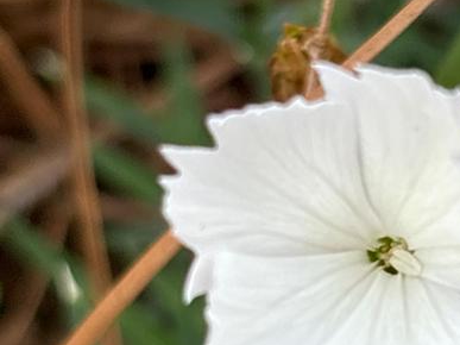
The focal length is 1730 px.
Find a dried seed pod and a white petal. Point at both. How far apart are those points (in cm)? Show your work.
Dried seed pod: pixel (300, 58), depth ≈ 12.8 cm
White petal: pixel (271, 183), depth ≈ 11.9 cm
Gap across the image ≈ 1.0 cm
Depth gap = 12.8 − 11.9 = 0.9 cm
Straight-line distance = √(gap across the image² + depth gap²) = √(1.0² + 0.9²) = 1.3 cm
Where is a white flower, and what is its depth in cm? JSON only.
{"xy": [370, 255], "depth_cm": 12.6}
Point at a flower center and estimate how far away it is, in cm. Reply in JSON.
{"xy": [395, 256], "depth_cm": 12.3}
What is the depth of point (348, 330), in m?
0.12
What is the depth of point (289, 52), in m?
0.13
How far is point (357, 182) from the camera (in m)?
0.12
